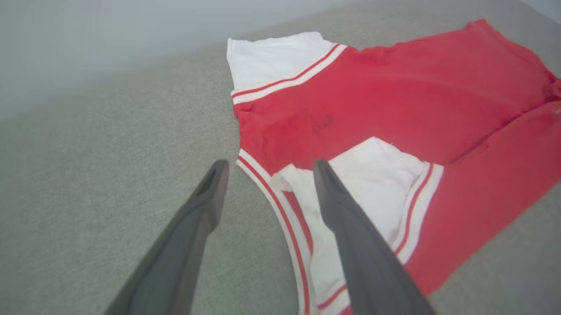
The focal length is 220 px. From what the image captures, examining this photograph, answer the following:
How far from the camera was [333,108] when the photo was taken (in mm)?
248

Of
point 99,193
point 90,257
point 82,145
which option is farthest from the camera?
point 82,145

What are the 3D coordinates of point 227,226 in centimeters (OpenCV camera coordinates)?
(-4.6, 6.7, 18.6)

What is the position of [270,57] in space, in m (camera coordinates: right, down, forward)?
(-0.013, -0.128, 0.291)

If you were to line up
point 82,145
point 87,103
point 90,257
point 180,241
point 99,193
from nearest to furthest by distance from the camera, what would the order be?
point 180,241
point 90,257
point 99,193
point 82,145
point 87,103

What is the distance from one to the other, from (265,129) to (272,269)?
12.6 cm

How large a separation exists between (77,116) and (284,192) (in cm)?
26.7

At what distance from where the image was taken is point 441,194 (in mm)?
201

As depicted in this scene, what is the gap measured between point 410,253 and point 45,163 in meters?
0.369

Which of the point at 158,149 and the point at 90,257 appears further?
the point at 158,149

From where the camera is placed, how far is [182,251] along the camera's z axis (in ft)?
0.212

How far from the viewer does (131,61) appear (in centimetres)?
40.7

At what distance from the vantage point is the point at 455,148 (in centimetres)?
23.1

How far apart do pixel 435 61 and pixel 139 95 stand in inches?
15.94

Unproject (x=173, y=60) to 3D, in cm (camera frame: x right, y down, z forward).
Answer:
(-15.3, -13.0, 30.2)

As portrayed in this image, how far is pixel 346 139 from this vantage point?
229 millimetres

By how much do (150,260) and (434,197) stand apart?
9.00 inches

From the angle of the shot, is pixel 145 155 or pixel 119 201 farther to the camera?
pixel 145 155

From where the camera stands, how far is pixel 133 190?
19.9 cm

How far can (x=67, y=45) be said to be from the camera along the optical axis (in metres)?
0.338

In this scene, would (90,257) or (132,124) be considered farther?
(132,124)

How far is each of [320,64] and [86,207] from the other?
0.979 ft

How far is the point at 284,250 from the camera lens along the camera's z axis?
17.9cm
